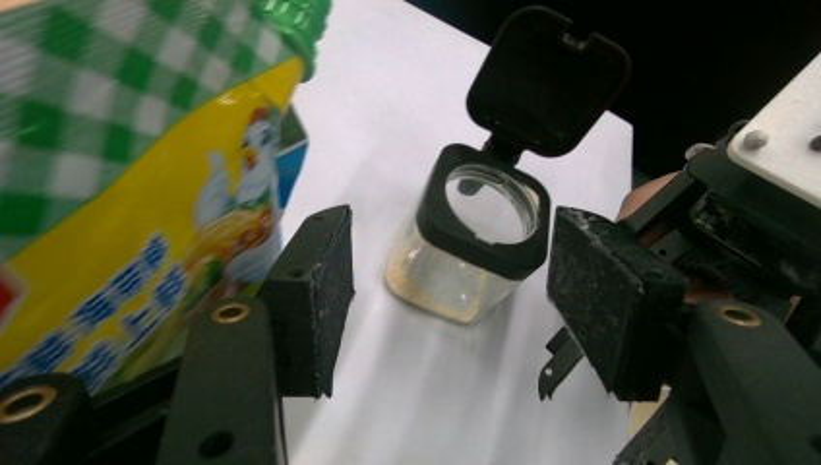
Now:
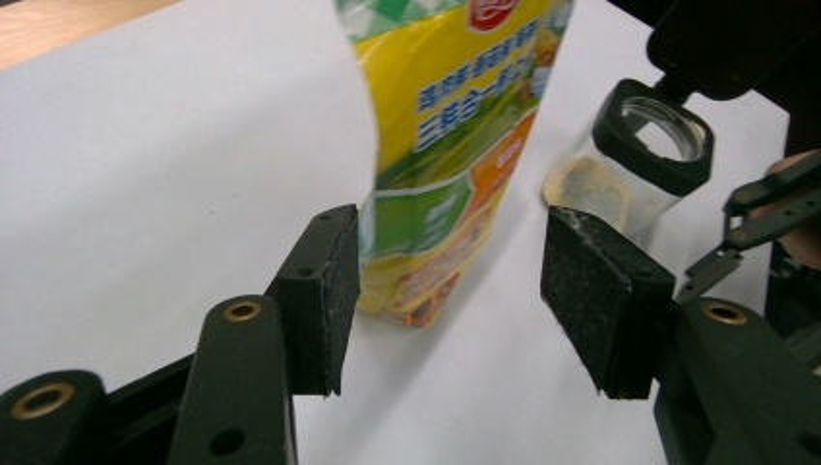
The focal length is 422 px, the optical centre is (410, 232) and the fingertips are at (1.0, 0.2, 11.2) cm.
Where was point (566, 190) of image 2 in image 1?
[409, 279]
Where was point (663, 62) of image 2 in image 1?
[487, 121]
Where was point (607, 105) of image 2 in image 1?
[428, 187]
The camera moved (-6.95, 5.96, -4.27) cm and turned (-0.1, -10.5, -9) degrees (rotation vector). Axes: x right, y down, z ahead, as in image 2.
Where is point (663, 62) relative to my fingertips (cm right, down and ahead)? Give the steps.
Match in image 1: (487, 121)
Lens distortion: small
Without the rotation = (487, 121) rotated by (0.1, 10.5, 9) degrees = (588, 134)
Parallax in x = 588 - 663 = -75 px
Pixels from centre = 588 - 410 = 178 px
Depth = (focal length * move right - pixels from centre * move ahead) / parallax = (422 * (-6.95) - 178 * (-4.27)) / (-75) = (-2932.9 - (-760.06)) / (-75) = -2172.84 / (-75) = 29.0 cm
Right of the camera ≈ 17.6 cm
Down from the camera ≈ -11.8 cm
From the fingertips = (right, down, depth) - fingertips = (17.6, -11.8, 29.0) - (1.0, 0.2, 11.2) = (16.6, -12.0, 17.8) cm
If I closed now, would that point be between the fingertips? no
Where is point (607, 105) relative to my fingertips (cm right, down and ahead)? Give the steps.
Match in image 1: (428, 187)
Lens distortion: small
Without the rotation = (428, 187) rotated by (0.1, 10.5, 9) degrees = (514, 195)
Parallax in x = 514 - 607 = -93 px
Pixels from centre = 514 - 410 = 104 px
Depth = (focal length * move right - pixels from centre * move ahead) / parallax = (422 * (-6.95) - 104 * (-4.27)) / (-93) = (-2932.9 - (-444.08)) / (-93) = -2488.82 / (-93) = 26.8 cm
Right of the camera ≈ 12.6 cm
Down from the camera ≈ -8.2 cm
From the fingertips = (right, down, depth) - fingertips = (12.6, -8.2, 26.8) - (1.0, 0.2, 11.2) = (11.6, -8.4, 15.6) cm
If I closed now, would that point be between the fingertips? no
